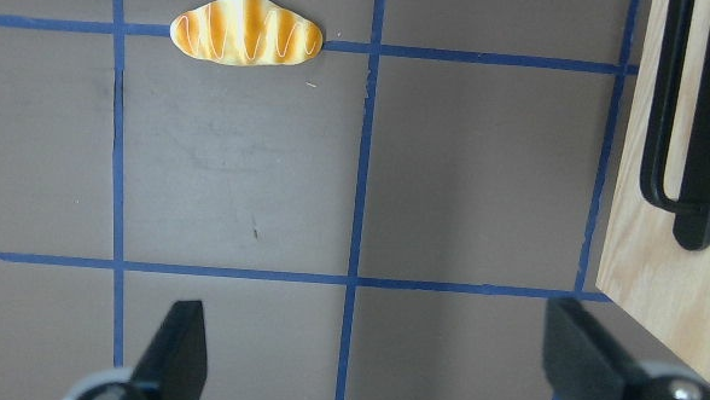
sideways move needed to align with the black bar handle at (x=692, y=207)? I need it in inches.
7.2 right
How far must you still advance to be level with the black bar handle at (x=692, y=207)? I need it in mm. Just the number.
156
